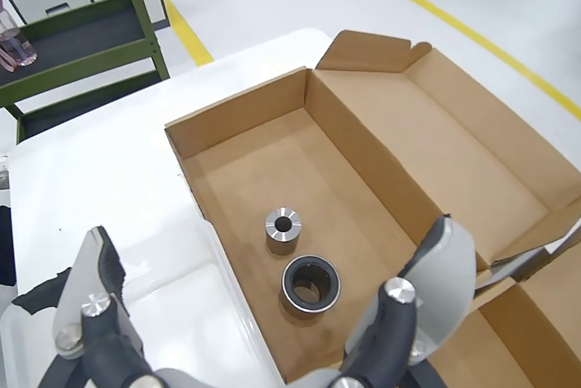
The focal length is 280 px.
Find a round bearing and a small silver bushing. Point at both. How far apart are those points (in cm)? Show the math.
Round bearing: at (311, 282), depth ≈ 27.7 cm
Small silver bushing: at (283, 225), depth ≈ 29.6 cm
Gap across the image ≈ 6.3 cm
Depth gap = 29.6 - 27.7 = 1.9 cm
Total distance = sqrt(gap across the image^2 + depth gap^2) = sqrt(6.3^2 + 1.9^2) = 6.6 cm
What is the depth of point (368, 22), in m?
1.489
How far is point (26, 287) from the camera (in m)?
0.332
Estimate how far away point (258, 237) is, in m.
0.332
